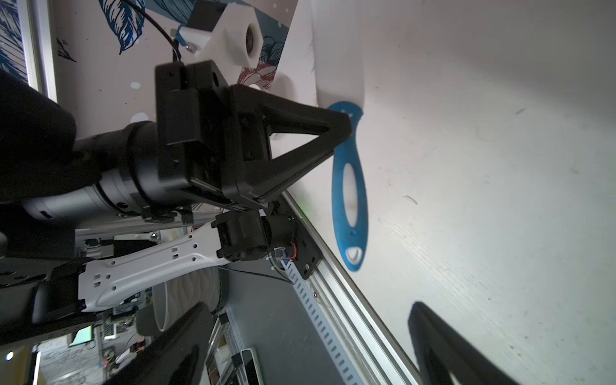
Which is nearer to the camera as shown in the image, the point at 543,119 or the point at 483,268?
the point at 543,119

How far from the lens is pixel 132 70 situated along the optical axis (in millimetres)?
412

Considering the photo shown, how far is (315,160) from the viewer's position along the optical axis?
13.9 centimetres

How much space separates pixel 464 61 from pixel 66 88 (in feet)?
1.994

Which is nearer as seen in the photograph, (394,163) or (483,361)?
(483,361)

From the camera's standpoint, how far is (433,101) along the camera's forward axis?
26.0cm

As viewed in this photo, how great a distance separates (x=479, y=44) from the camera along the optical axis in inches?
8.95

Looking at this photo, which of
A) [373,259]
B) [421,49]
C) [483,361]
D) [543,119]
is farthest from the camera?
[373,259]

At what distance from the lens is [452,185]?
24.8 centimetres

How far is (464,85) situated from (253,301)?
61.5cm

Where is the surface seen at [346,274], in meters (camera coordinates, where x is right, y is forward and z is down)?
(0.064, 0.369, 0.133)

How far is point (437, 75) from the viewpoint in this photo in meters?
0.256

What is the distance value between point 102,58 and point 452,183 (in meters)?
0.588

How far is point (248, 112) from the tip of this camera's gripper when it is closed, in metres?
0.108

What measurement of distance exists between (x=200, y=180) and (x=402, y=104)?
0.273 m

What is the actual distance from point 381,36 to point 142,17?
0.417 metres

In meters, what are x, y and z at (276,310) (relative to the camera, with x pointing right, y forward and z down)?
(-0.076, 0.511, 0.265)

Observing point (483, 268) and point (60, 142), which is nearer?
point (60, 142)

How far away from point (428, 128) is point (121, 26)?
527 millimetres

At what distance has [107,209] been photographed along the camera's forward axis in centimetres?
13.3

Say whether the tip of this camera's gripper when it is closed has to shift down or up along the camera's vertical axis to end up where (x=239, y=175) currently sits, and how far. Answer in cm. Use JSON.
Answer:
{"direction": "up", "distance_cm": 5.8}

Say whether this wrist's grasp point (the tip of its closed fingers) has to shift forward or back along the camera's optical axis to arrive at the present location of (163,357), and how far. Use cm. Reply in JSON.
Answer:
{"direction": "back", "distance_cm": 3.0}

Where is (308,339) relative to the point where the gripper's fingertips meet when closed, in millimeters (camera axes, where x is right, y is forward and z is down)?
(-2, 335, 226)

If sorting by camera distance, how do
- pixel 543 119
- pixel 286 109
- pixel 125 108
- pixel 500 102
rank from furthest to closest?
pixel 125 108
pixel 500 102
pixel 543 119
pixel 286 109

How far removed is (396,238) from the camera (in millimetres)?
298

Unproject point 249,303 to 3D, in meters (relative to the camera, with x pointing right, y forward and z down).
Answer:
(-0.167, 0.607, 0.296)

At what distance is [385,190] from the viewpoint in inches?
12.11
